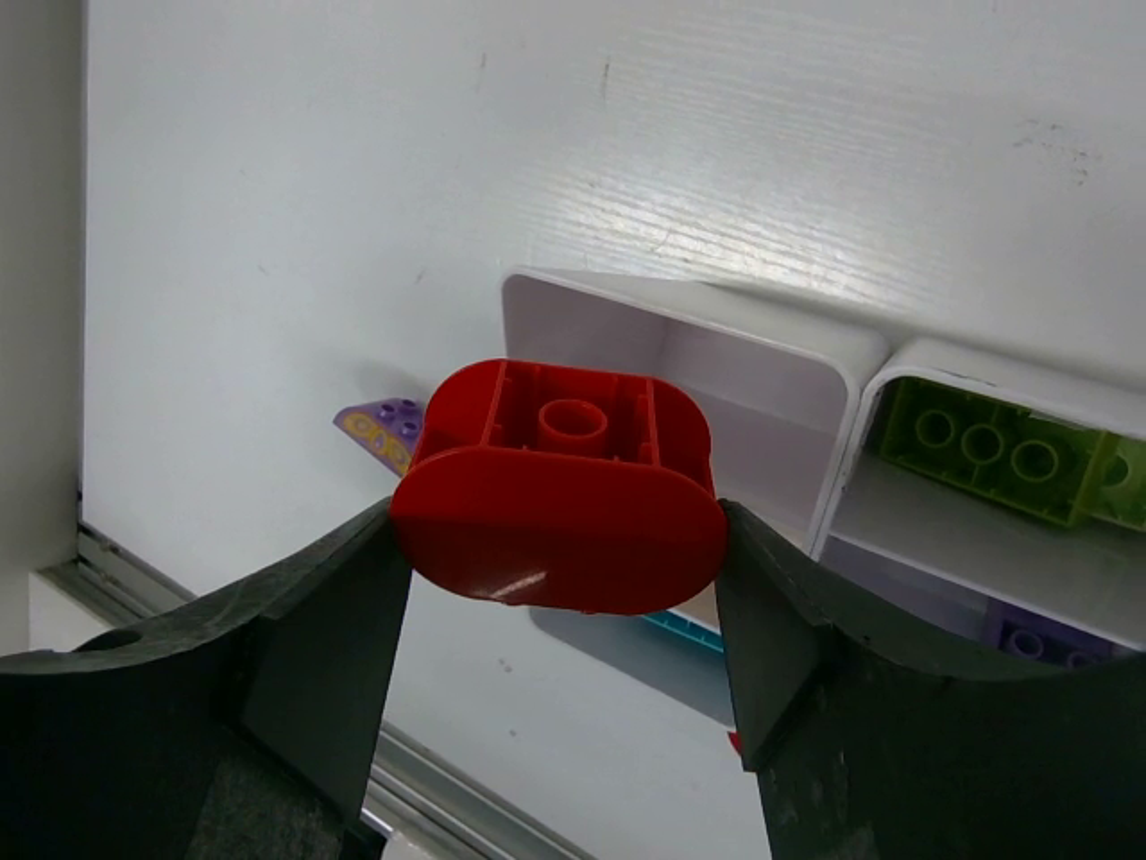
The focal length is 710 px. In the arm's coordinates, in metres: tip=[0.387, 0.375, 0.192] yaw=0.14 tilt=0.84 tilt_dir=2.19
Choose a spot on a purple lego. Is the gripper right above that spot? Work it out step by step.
Purple lego: at (384, 425)
Going straight down, the gripper lands at: (561, 515)
Offset right in the image ≈ -0.179 m
Offset up in the image ≈ -0.012 m (measured parallel to the ground, though from here the point appears above the landing spot)
Image right, in the arm's axes = (cos(yaw), sin(yaw)) = (cos(0.14), sin(0.14)) = (0.990, 0.140)
Image up, in the arm's axes = (-sin(yaw), cos(yaw)) = (-0.140, 0.990)
Move = offset right · image right + offset up · image up = -0.179 · (0.990, 0.140) + (-0.012) · (-0.140, 0.990) = (-0.176, -0.037) m
Goal = tip + move = (0.387, 0.375) + (-0.176, -0.037) = (0.211, 0.338) m
Distance to move = √((-0.176)² + (-0.037)²) = 0.180 m
Lined up (within 0.02 m)? 0.180 ≥ 0.02, so no
